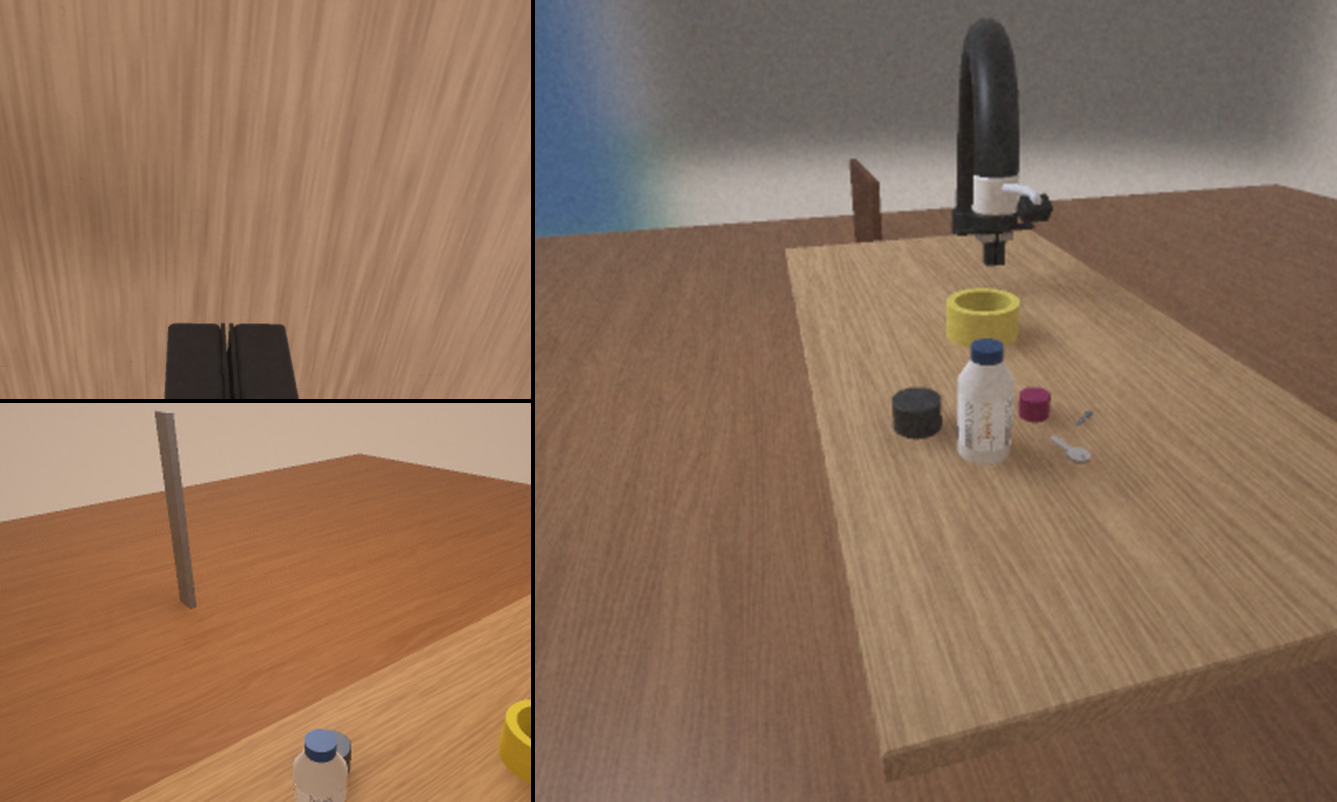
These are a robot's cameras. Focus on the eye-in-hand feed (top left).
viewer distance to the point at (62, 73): 138 mm
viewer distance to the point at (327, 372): 213 mm
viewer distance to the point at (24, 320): 185 mm
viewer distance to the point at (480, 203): 176 mm
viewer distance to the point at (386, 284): 191 mm
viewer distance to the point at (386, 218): 175 mm
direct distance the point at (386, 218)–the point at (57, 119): 104 mm
